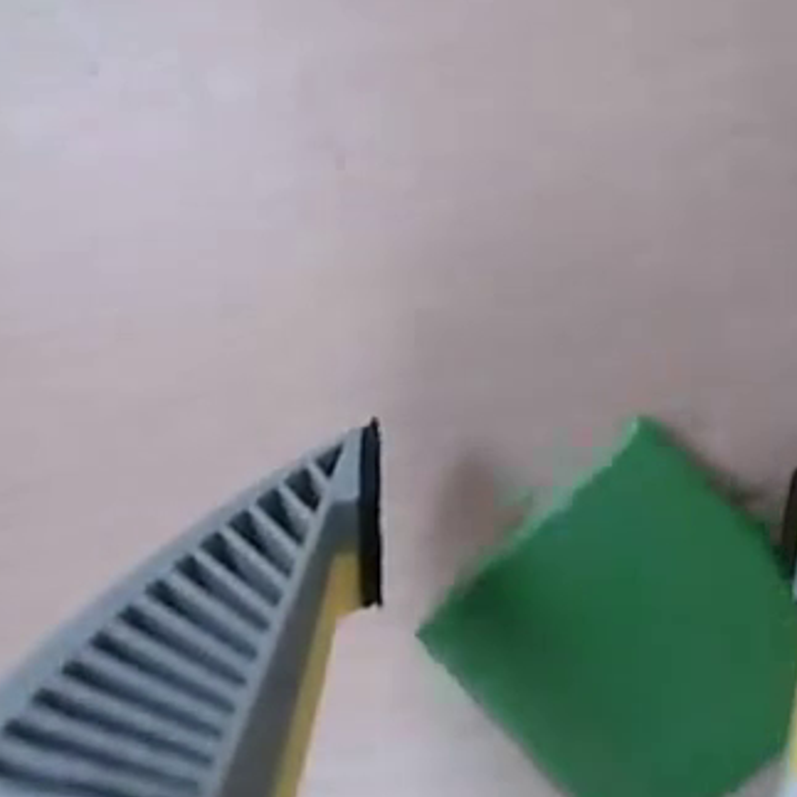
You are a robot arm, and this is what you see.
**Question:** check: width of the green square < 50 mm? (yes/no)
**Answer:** Yes.

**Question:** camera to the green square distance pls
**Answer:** 131 mm.

